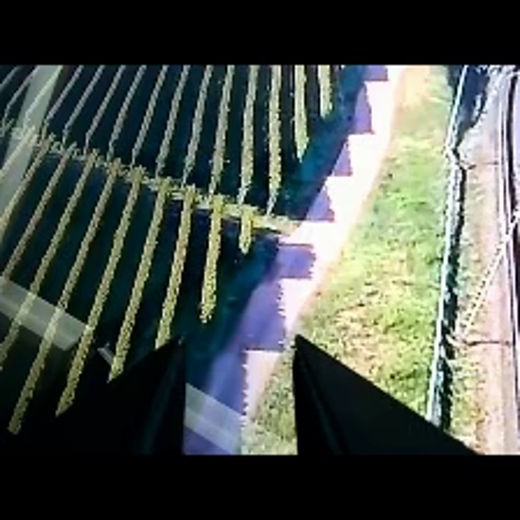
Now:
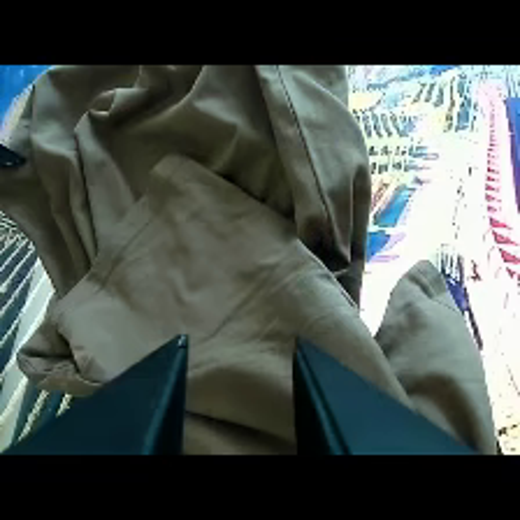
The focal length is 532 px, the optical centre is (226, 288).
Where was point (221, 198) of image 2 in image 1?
out of view
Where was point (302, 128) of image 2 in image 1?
out of view
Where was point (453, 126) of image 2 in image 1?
out of view
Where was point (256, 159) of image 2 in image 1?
out of view
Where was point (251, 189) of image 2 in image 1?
out of view
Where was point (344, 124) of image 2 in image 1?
out of view
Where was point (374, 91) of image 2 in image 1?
out of view
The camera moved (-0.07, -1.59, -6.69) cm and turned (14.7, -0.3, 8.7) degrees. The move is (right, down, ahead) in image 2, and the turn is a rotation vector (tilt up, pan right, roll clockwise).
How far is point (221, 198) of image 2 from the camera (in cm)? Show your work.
Same point in image 1: out of view, so can't triangulate
Depth: about 37.5 cm
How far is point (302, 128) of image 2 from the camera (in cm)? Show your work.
Same point in image 1: out of view, so can't triangulate
Depth: about 34.7 cm
